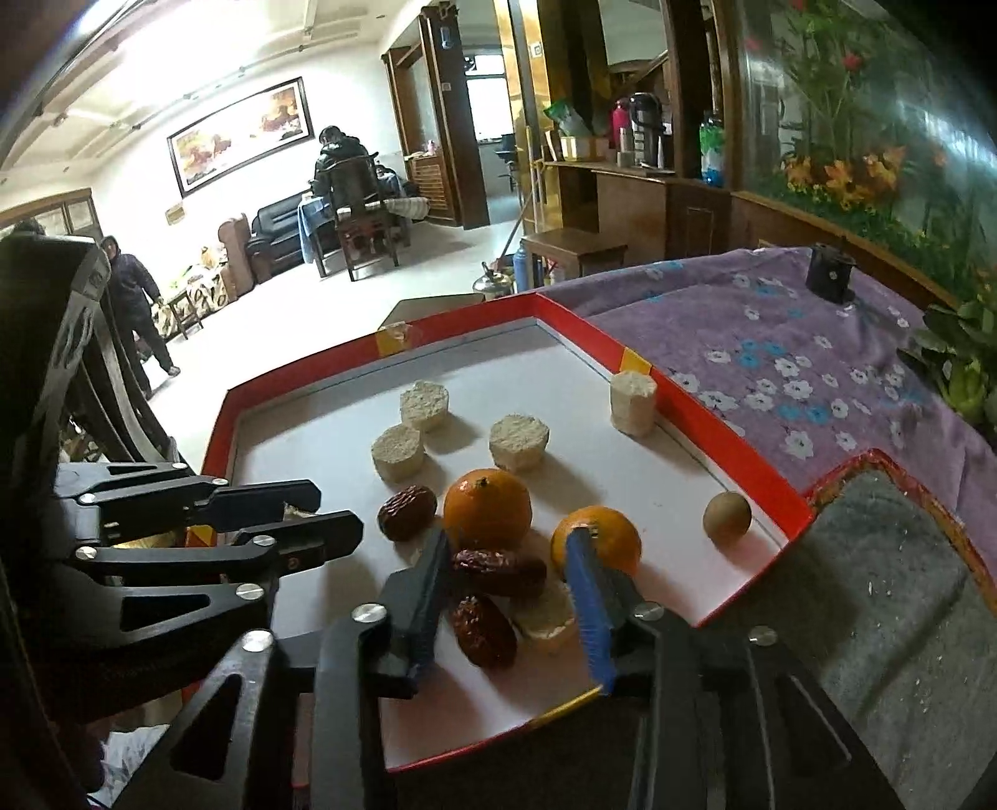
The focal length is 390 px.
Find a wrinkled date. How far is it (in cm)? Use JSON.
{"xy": [486, 637], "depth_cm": 11.7}
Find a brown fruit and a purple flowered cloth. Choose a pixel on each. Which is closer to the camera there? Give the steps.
Brown fruit: pixel (406, 513), depth ≈ 15.6 cm
Purple flowered cloth: pixel (804, 375), depth ≈ 23.4 cm
Depths: 15.6 < 23.4
Closer to the camera: brown fruit
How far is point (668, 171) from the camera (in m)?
1.166
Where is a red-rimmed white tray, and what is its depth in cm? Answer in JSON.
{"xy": [310, 417], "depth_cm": 24.0}
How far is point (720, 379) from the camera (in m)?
0.242
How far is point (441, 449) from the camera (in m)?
0.205
